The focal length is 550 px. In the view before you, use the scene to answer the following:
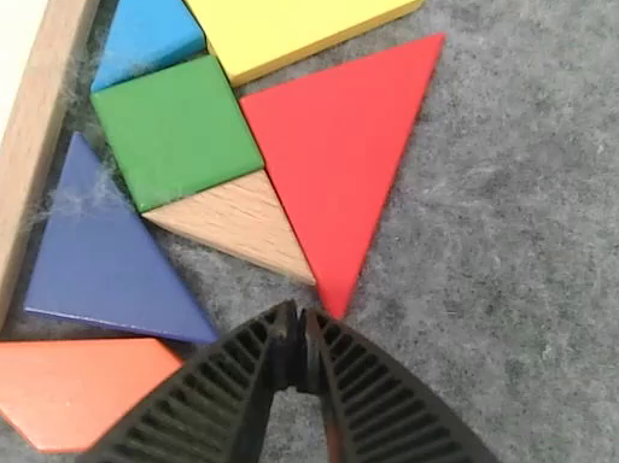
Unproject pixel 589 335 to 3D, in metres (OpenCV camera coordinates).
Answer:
(0.079, 0.029, 0.153)

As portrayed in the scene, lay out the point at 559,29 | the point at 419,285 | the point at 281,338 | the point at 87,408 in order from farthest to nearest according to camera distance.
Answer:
the point at 559,29, the point at 419,285, the point at 87,408, the point at 281,338

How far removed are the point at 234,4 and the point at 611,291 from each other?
134 mm

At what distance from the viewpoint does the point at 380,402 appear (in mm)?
94

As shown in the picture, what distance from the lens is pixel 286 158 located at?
0.15 m

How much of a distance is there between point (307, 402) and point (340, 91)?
0.09 metres

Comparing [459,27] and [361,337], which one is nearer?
[361,337]

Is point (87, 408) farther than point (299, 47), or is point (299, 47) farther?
point (299, 47)

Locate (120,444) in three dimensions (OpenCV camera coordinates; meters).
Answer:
(-0.029, 0.032, 0.084)

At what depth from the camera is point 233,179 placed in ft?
0.47

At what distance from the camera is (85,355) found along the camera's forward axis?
12.9 cm

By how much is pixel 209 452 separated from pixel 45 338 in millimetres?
71

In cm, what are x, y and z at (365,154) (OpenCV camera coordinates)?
(1.5, -2.1, 15.2)

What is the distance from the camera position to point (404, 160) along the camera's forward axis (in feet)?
0.52

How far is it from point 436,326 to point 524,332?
25 mm

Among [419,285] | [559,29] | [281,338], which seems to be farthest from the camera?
[559,29]

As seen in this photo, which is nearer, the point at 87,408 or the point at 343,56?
the point at 87,408

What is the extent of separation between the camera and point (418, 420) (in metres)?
0.09

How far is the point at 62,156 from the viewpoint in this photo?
0.14 meters

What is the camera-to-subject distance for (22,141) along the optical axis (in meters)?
0.14

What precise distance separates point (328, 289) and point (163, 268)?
4.2cm

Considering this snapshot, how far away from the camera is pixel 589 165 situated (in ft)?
0.54

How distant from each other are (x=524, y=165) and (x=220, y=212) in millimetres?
90
